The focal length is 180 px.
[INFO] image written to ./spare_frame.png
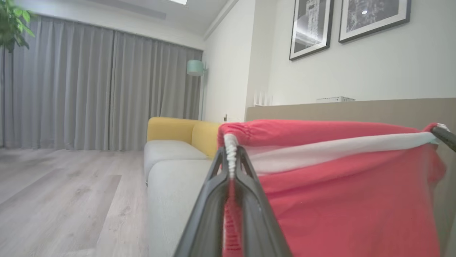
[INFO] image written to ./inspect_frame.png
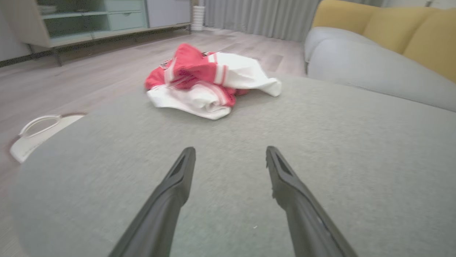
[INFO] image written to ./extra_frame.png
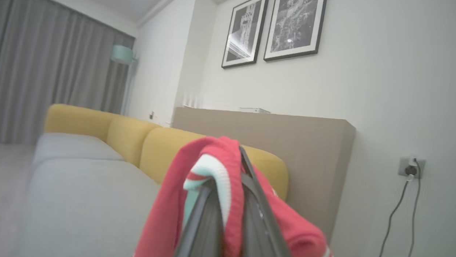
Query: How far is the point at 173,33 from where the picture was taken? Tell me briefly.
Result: Close to 2.11 meters.
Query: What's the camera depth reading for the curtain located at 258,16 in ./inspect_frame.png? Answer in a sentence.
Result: It's roughly 3.33 meters from the lens.
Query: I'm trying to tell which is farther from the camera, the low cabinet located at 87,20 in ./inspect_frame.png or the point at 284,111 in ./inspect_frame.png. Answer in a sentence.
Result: The low cabinet located at 87,20 in ./inspect_frame.png lies farther out.
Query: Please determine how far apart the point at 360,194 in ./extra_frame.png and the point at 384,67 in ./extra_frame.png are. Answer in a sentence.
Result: I'd say 0.65 meters.
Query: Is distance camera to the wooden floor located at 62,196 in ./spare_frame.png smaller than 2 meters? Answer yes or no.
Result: Yes.
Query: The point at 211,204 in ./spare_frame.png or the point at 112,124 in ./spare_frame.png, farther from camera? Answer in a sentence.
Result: I think the point at 112,124 in ./spare_frame.png.
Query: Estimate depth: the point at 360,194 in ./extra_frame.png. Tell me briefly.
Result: Estimated at 0.83 meters.
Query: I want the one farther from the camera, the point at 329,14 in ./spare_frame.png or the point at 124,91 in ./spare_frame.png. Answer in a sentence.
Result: The point at 124,91 in ./spare_frame.png, it's more distant.
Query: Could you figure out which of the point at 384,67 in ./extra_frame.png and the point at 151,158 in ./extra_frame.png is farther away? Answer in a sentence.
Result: The point at 151,158 in ./extra_frame.png is deeper.
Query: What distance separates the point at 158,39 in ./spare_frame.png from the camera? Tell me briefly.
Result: Around 3.29 meters.
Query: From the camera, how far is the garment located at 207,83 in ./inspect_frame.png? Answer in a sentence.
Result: It's roughly 0.25 meters from the lens.
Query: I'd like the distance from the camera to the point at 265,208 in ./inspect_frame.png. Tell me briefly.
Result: Estimated at 0.15 meters.
